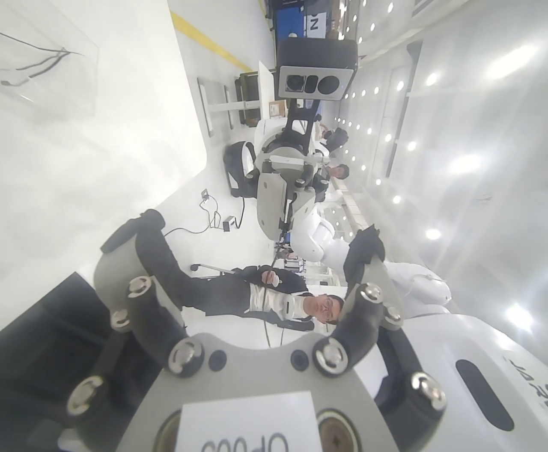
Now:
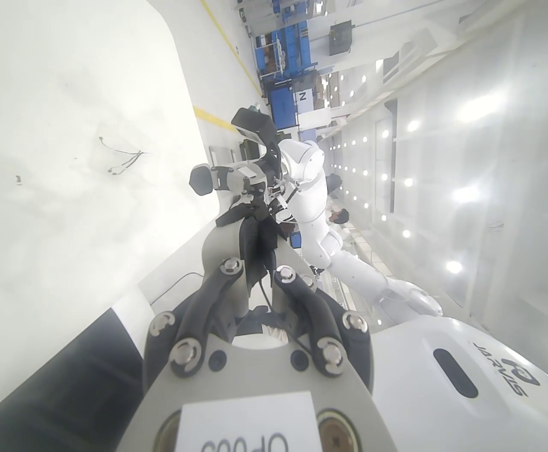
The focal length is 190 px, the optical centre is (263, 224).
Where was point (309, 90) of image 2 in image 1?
[323, 16]
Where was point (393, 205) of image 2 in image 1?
[390, 169]
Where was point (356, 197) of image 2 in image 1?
[355, 158]
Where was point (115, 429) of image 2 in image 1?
hidden
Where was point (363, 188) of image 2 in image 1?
[364, 148]
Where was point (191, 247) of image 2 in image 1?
[175, 201]
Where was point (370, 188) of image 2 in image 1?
[371, 149]
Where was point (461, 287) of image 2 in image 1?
[433, 253]
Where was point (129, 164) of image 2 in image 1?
[40, 69]
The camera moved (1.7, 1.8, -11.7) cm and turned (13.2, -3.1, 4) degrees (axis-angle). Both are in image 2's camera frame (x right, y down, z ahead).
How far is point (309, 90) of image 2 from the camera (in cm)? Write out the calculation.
Same point in image 1: (323, 16)
Lens distortion: small
Without the rotation = (323, 16) rotated by (-13.2, 3.1, -4) degrees = (311, 89)
Disparity in x = 311 − 309 = 2 px, too small to triangulate
Estimated depth ≈ 529.4 cm
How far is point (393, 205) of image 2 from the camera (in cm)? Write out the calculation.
Same point in image 1: (390, 169)
Lens distortion: small
Without the rotation = (390, 169) rotated by (-13.2, 3.1, -4) degrees = (397, 204)
Disparity in x = 397 − 393 = 4 px, too small to triangulate
Estimated depth ≈ 542.8 cm
